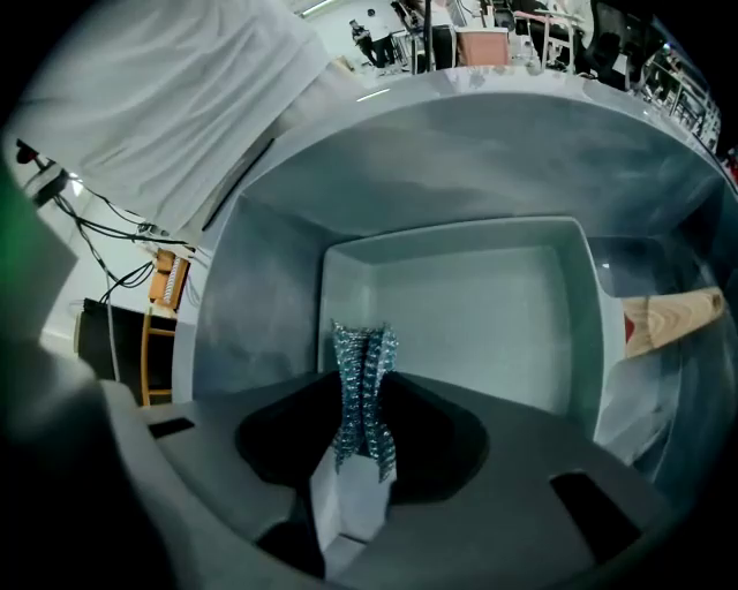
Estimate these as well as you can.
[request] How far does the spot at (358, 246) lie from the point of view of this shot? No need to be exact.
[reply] The camera is 14 cm from the spot at (358, 246).
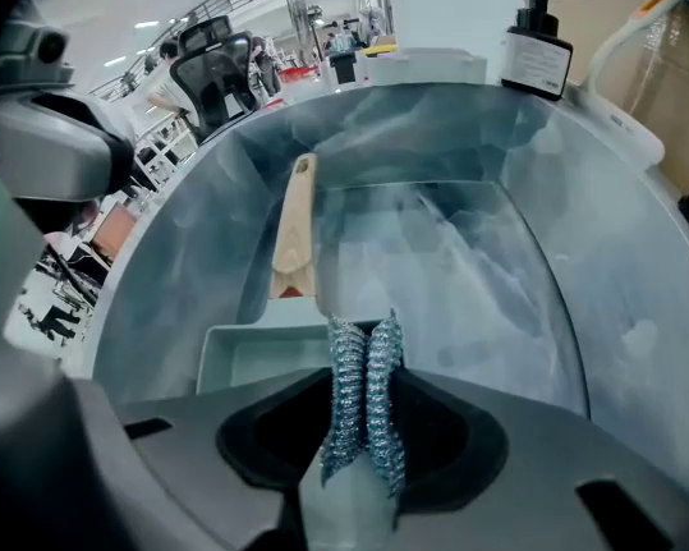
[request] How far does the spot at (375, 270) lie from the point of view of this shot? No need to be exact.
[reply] The camera is 19 cm from the spot at (375, 270).
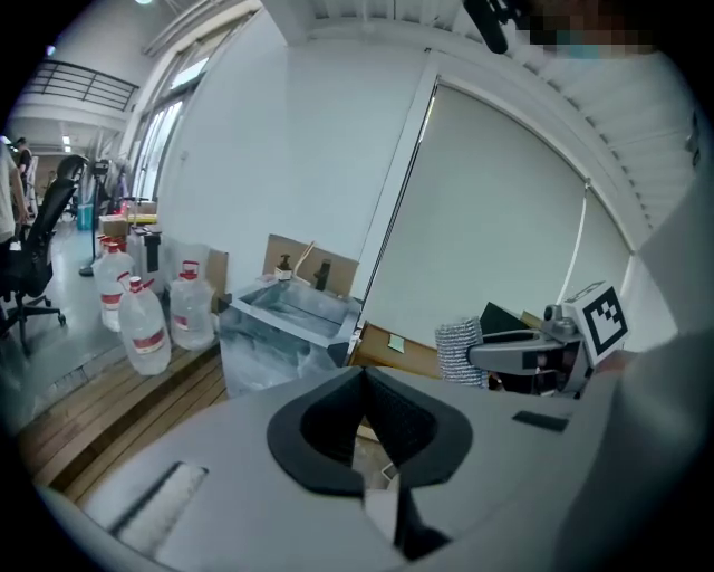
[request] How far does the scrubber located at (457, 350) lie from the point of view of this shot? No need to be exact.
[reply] The camera is 19 cm from the scrubber located at (457, 350).
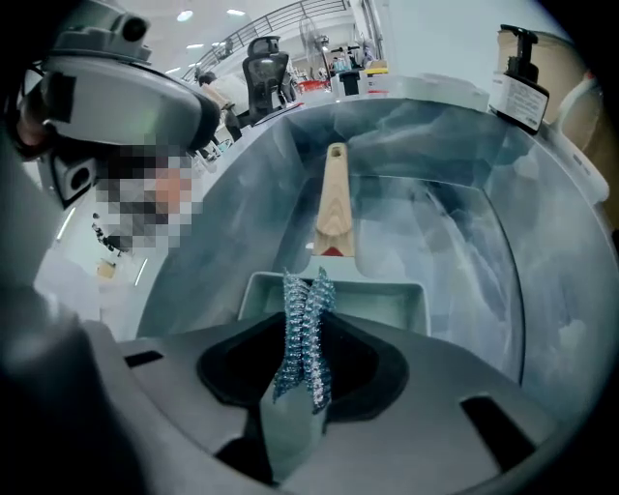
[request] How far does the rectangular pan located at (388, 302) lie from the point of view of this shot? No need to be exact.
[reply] The camera is 13 cm from the rectangular pan located at (388, 302).
